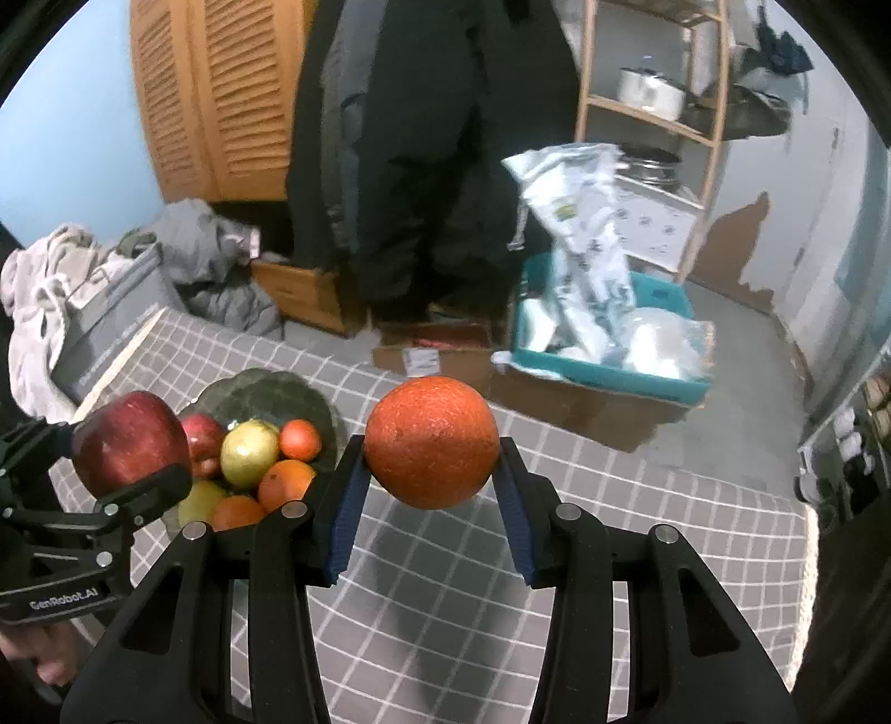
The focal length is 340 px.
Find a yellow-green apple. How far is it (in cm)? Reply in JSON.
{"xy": [249, 453], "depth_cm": 30.0}
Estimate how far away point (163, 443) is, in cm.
12.1
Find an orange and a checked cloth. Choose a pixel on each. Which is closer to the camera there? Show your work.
Orange: at (432, 441), depth ≈ 9.3 cm
Checked cloth: at (446, 585), depth ≈ 25.8 cm
Compare the depths: 9.3 < 25.8
Answer: orange
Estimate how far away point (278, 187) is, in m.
0.674
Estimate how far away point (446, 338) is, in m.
0.821
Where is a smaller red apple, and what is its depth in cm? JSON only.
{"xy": [201, 438], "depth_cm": 30.4}
